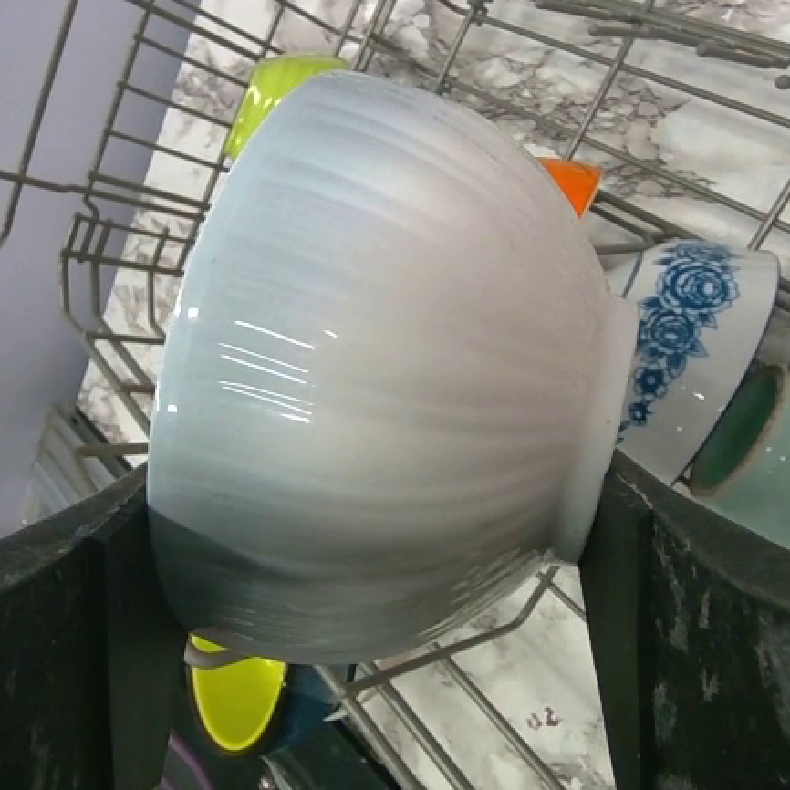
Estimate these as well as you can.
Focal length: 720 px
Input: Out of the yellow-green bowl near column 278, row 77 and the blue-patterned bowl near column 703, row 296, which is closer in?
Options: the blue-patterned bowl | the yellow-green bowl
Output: the blue-patterned bowl
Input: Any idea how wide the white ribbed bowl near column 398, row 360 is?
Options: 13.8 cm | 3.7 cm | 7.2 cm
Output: 7.2 cm
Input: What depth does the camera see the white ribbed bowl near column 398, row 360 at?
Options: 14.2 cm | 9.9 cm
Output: 9.9 cm
